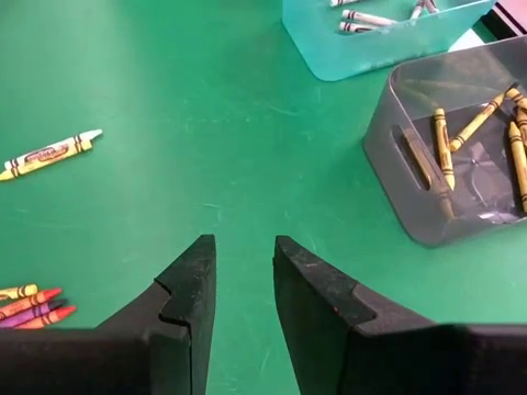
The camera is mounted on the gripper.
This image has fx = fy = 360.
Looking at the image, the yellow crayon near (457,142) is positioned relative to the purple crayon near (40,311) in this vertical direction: up.
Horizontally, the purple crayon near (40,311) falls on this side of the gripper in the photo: left
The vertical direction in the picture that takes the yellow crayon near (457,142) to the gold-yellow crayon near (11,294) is down.
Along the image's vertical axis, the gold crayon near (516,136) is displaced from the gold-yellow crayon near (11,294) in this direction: up.
